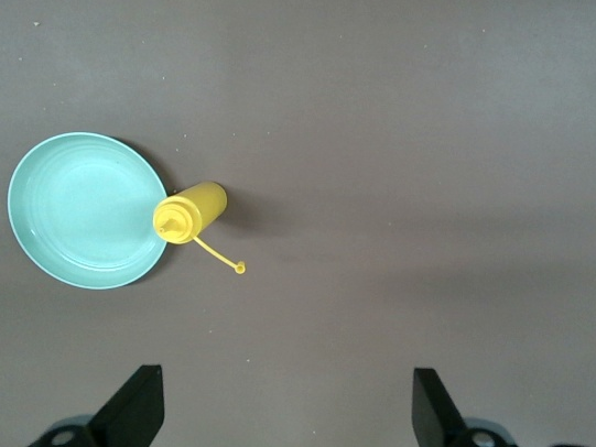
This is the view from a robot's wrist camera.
estimated 3D distance, point column 255, row 149 to point column 25, row 372: 0.46 m
point column 255, row 149 distance from viewpoint: 0.54 m
closer to viewer point column 380, row 118 vs point column 25, row 372: point column 380, row 118
